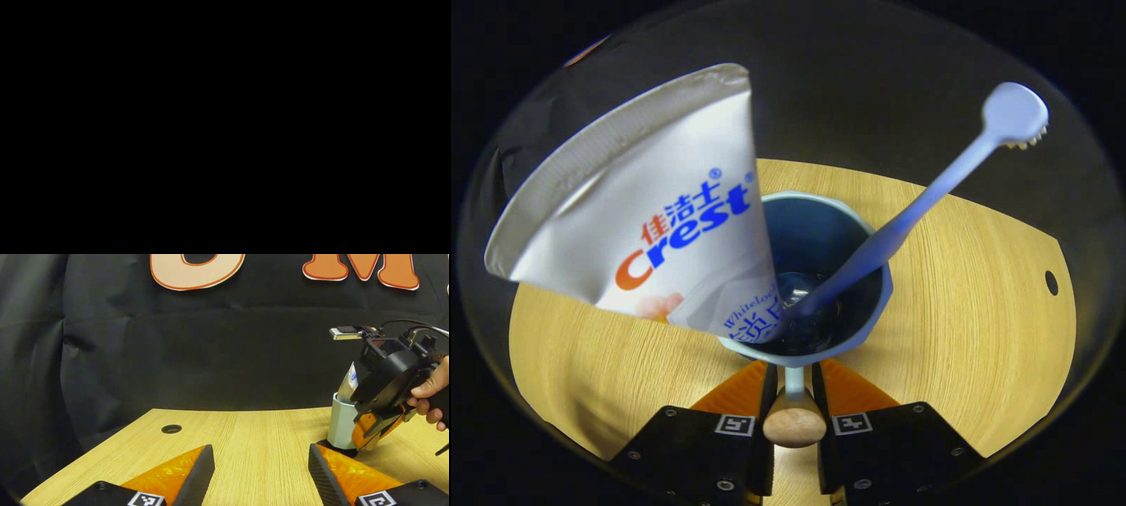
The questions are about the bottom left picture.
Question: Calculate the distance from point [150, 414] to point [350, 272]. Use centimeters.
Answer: 80.0 centimeters.

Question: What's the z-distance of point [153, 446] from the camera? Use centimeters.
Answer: 49.3 centimeters.

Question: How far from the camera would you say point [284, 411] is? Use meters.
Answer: 0.623 meters.

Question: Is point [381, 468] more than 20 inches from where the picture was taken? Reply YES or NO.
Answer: NO.

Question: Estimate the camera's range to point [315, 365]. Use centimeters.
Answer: 53.6 centimeters.

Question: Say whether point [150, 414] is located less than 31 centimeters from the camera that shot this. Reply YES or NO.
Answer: NO.

